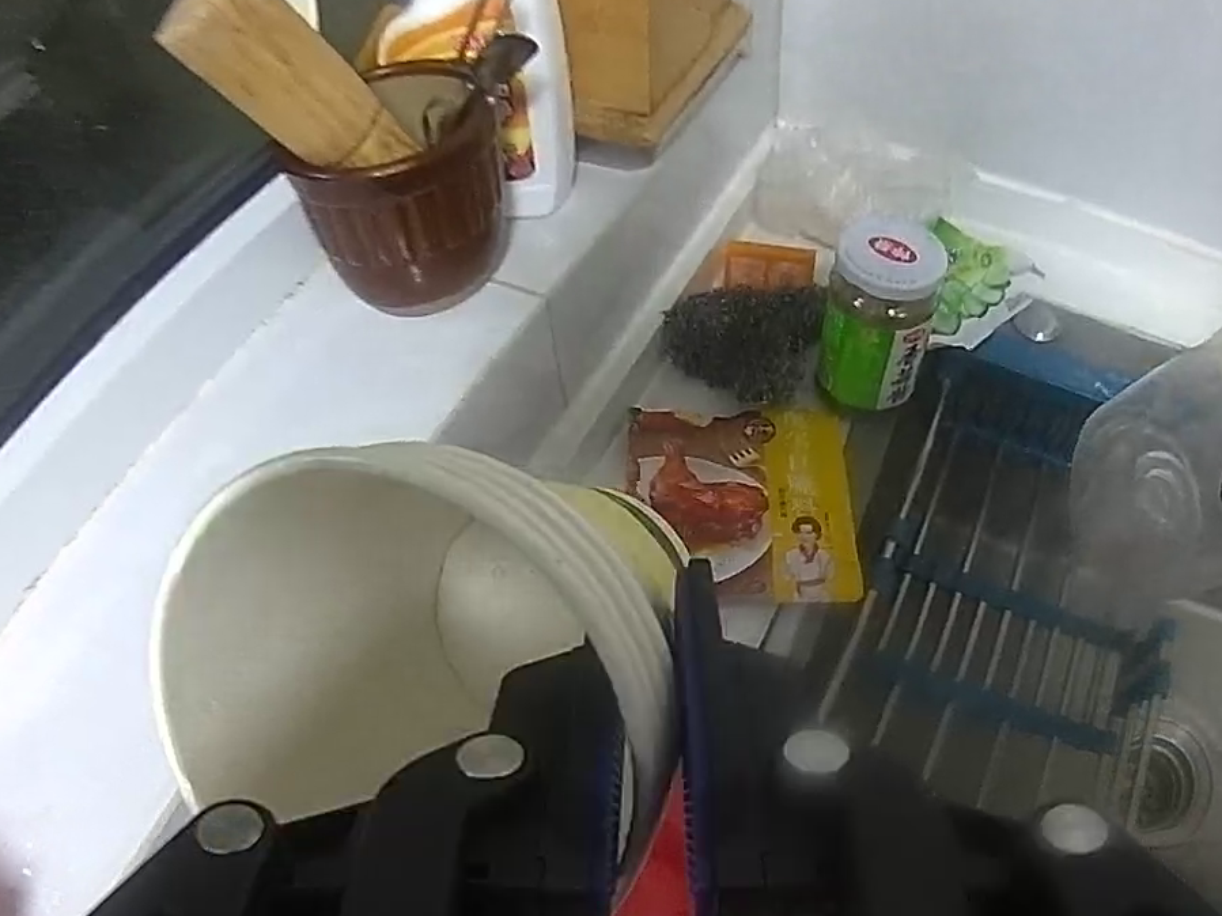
Does the green jar at column 892, row 269 come before or after the image centre in a left-to-right scan? -> After
If each half of the frame held a separate inventory, which half's inventory, left or right, would contain the green jar at column 892, row 269? -> Right
